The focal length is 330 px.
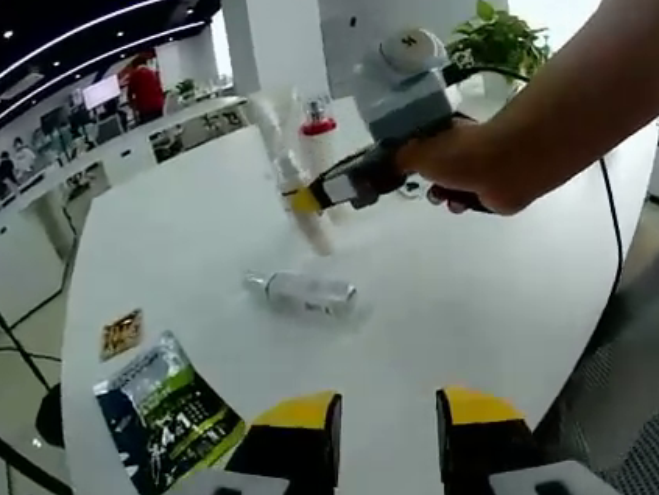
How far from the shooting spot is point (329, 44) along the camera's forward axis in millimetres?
3287

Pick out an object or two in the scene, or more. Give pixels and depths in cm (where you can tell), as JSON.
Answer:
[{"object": "small clear bottle", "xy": [304, 296]}, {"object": "small gold packet", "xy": [122, 333], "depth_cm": 32.6}, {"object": "white counter", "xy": [494, 302], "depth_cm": 26.3}, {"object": "green sachet", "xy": [167, 413], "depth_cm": 23.0}]

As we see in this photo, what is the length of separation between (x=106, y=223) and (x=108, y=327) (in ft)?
1.390

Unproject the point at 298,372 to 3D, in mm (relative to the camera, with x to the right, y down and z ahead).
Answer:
(-27, 99, 249)

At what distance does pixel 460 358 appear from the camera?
22.7 centimetres

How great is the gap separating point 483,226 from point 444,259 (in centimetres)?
8.2

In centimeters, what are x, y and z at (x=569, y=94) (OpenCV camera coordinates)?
(13.9, -9.3, 14.2)

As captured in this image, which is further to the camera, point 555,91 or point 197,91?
point 197,91

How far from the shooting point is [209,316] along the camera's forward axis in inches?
12.78

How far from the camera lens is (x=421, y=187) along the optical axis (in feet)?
1.540

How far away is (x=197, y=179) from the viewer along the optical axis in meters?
0.725

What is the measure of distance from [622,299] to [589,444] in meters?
0.161

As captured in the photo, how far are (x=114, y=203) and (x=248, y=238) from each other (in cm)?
59.4

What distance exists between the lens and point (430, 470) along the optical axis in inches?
6.41

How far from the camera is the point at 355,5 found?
9.028 ft

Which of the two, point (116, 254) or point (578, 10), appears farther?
point (578, 10)

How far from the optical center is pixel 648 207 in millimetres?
1408

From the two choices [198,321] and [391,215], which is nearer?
[198,321]
